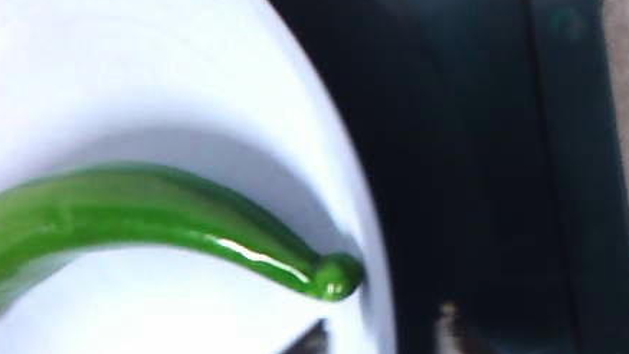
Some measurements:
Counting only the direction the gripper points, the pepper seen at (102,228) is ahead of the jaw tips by 17 mm.
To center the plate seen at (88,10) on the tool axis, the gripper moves 71 mm to the left and 60 mm up.
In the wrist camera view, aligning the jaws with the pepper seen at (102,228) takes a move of 62 mm to the left and 17 mm up.
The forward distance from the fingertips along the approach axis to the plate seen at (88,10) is 49 mm.
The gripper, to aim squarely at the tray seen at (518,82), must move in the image up.
